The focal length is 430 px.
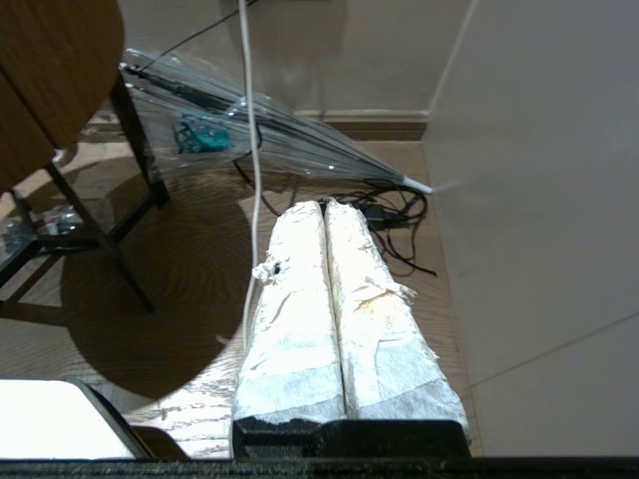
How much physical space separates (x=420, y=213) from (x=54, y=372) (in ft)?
2.257

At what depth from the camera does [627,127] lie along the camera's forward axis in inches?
13.64

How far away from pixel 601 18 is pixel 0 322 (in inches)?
35.63

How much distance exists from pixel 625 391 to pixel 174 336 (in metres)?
0.616

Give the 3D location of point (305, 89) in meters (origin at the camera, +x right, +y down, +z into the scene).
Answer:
(-0.028, -0.277, 0.787)

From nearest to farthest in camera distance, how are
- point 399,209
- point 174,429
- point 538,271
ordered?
point 538,271
point 174,429
point 399,209

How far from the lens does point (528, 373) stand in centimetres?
48.2

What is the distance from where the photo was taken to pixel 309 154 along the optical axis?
2.686 ft

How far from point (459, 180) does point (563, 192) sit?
270mm

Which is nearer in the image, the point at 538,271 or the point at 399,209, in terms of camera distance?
the point at 538,271

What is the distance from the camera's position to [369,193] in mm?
819

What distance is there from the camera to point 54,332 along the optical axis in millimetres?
687

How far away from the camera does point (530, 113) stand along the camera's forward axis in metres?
0.494

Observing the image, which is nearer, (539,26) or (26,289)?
(539,26)

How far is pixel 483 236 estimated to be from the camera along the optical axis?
0.607 meters

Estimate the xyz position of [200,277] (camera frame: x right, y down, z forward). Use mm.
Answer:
(-223, 72, 781)

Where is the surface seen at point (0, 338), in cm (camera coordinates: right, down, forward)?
(-54.0, 16.7, 67.1)

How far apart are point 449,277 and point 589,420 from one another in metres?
0.351

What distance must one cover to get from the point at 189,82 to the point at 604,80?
605mm

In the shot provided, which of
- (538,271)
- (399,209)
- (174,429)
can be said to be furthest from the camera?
(399,209)

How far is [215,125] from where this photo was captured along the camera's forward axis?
75.4 cm

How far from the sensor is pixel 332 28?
67.9 cm

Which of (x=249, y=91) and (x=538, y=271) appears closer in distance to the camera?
(x=538, y=271)
